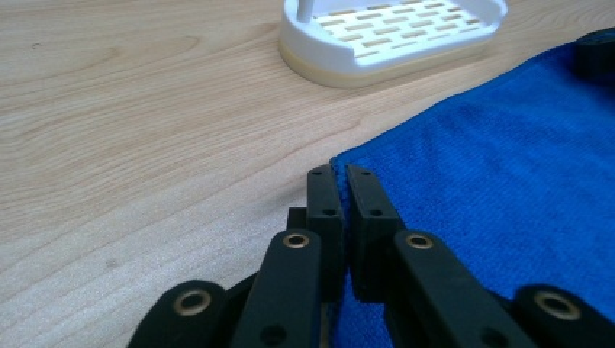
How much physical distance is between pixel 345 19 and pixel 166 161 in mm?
142

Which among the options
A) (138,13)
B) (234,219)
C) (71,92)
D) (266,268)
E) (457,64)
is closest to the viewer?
(266,268)

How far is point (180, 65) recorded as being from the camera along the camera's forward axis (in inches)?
6.49

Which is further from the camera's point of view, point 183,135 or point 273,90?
point 273,90

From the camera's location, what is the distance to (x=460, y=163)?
148 millimetres

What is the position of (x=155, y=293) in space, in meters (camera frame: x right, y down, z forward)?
(-0.049, 0.039, 0.101)

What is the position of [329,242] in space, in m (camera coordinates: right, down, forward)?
(0.006, 0.017, 0.079)

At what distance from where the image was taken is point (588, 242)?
12.3cm

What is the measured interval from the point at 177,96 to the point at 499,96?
186 millimetres

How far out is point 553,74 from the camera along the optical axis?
21.7 centimetres

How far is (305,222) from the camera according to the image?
0.288 ft

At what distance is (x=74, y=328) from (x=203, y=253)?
0.135ft

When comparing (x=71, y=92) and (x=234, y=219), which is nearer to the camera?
(x=234, y=219)

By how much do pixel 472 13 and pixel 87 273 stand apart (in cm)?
27.6

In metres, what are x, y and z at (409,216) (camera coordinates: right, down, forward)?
(0.038, 0.016, 0.116)

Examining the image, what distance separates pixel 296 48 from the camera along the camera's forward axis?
167 millimetres

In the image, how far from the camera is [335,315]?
0.09 metres

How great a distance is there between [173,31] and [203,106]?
0.214ft

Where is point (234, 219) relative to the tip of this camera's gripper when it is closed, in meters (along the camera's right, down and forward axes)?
(-0.038, 0.010, 0.007)

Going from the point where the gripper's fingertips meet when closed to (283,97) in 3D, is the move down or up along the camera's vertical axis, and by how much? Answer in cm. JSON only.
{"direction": "up", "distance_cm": 4.7}

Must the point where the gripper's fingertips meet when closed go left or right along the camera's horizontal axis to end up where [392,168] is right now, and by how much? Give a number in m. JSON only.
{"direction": "right", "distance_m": 0.027}

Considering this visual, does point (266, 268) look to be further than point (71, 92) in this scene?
No

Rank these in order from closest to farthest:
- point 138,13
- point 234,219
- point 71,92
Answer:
1. point 234,219
2. point 71,92
3. point 138,13

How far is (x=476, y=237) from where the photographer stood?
0.11 meters

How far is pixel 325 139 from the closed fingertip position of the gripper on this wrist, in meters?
0.05

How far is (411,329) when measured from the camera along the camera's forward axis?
64 mm

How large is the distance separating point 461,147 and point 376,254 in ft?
0.35
